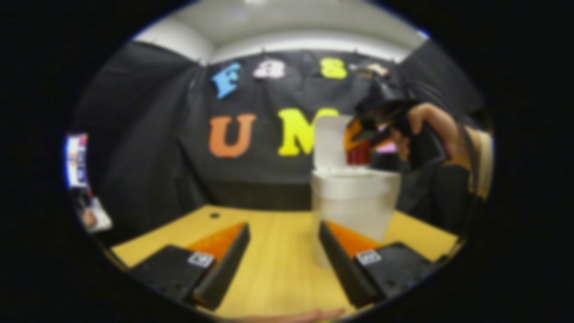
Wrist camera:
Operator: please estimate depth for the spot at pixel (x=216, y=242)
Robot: 3.6 inches
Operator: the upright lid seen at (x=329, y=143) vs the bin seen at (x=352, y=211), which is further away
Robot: the upright lid
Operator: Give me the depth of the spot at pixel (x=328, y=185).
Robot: 9.3 inches
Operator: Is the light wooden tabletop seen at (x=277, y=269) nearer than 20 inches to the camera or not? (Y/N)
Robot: Y
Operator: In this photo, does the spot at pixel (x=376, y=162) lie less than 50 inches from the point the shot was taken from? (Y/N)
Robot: Y
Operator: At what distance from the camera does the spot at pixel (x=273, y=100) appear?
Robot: 30.6 inches
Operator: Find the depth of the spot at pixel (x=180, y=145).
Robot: 28.3 inches
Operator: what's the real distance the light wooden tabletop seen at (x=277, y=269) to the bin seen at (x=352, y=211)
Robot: 9.9 inches
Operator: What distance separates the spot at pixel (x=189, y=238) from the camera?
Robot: 13.6 inches
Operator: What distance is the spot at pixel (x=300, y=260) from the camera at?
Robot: 12.0 inches
